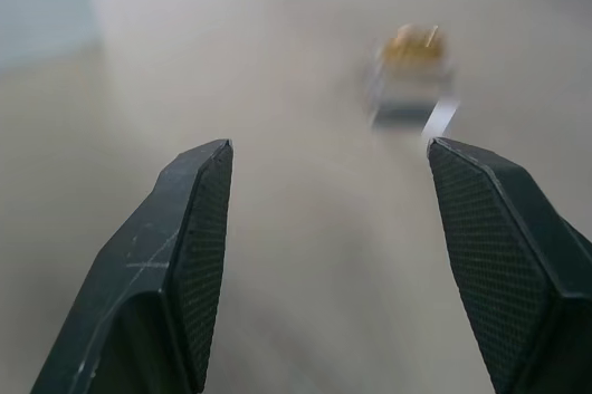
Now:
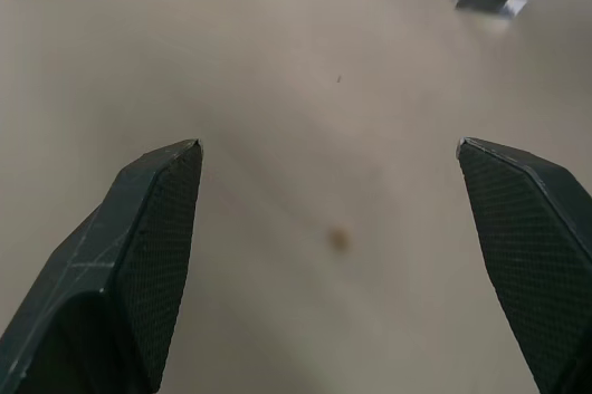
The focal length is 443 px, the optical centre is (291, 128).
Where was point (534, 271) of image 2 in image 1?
on the gripper
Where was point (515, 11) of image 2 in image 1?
[443, 123]
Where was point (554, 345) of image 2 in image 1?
on the gripper
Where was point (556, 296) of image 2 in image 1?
on the gripper
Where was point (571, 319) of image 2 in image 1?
on the gripper
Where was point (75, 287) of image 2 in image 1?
on the gripper
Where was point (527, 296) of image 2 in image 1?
on the gripper
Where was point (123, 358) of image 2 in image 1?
on the gripper
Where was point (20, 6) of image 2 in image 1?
out of view
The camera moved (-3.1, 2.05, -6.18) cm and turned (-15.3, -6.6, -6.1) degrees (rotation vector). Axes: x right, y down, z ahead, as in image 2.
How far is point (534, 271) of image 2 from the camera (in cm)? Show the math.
Match in image 1: it moves with the camera, so can't triangulate
Depth by eye ≈ 7.1 cm
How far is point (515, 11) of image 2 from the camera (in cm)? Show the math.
Match in image 1: (443, 123)
Lens distortion: small
Without the rotation = (443, 123) rotated by (15.3, 6.6, 6.1) degrees = (516, 19)
Parallax in y = 19 - 11 = 8 px, too small to triangulate
Depth by eye ≈ 21.9 cm
